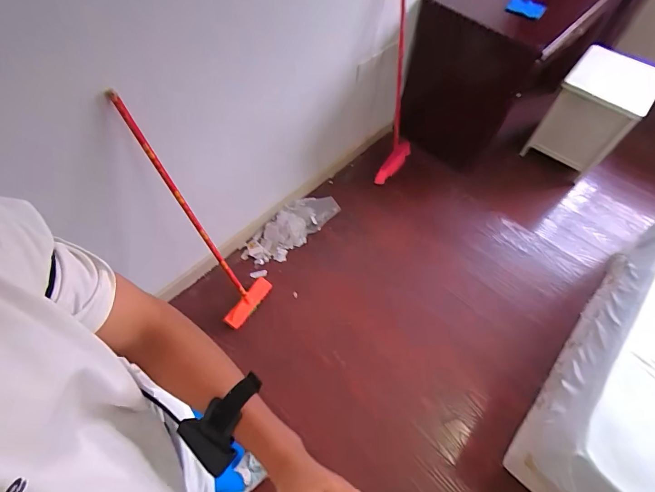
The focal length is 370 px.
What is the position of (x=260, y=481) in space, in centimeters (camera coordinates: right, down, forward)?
(-22.4, 79.1, 122.9)

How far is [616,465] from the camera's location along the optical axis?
97.3 cm

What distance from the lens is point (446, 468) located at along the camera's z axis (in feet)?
4.453

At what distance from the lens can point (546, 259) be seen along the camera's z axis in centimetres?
193.6

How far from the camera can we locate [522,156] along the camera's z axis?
7.997 ft

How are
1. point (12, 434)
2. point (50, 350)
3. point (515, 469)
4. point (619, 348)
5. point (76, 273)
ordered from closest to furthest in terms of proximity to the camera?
point (12, 434), point (50, 350), point (76, 273), point (619, 348), point (515, 469)

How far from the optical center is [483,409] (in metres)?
1.494

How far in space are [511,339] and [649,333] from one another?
569mm

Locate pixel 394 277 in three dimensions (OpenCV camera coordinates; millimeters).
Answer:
(347, 166, 1898)

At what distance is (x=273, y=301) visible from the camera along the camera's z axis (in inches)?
66.89

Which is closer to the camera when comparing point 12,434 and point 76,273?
point 12,434

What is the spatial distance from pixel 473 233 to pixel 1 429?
209.3 cm

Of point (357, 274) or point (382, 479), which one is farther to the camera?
point (357, 274)

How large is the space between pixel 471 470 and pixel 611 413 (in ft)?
1.777

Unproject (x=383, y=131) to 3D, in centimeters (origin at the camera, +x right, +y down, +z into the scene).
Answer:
(34.2, -69.7, 223.8)

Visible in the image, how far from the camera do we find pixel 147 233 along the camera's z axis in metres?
1.222

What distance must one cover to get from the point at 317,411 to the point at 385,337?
443mm

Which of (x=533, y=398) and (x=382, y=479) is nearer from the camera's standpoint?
(x=382, y=479)

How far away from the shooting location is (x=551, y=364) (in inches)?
60.92

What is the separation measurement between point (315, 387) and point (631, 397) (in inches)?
41.52

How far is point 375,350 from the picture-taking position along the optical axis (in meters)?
1.626

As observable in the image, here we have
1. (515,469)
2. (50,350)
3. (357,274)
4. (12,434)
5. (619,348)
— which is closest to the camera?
(12,434)

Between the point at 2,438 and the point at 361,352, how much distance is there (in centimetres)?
148.1
